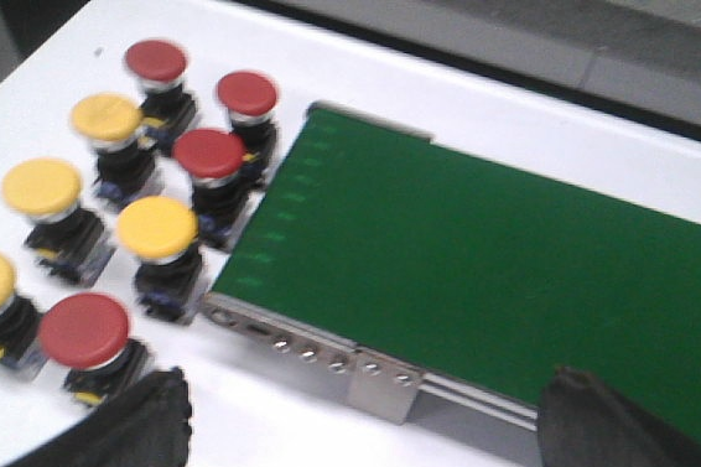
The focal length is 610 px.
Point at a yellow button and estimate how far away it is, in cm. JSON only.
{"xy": [156, 228], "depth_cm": 30.2}
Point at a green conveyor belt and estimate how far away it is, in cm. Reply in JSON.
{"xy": [486, 273], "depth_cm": 31.6}
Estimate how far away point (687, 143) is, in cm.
49.3
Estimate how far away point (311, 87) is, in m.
0.48
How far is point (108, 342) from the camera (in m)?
0.27
